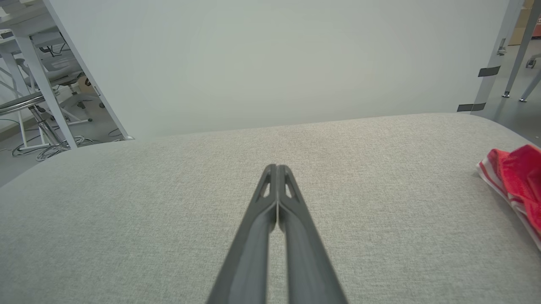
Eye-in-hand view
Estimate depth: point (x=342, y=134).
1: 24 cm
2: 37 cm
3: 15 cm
2: 37 cm
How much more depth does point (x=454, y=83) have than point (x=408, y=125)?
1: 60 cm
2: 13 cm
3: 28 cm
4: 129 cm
2: 13 cm
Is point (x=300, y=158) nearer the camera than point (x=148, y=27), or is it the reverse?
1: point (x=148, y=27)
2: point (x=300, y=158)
2: point (x=300, y=158)
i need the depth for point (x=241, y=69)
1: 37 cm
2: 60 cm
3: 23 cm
2: 60 cm
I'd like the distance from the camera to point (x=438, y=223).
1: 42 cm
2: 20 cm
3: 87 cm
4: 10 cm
2: 20 cm
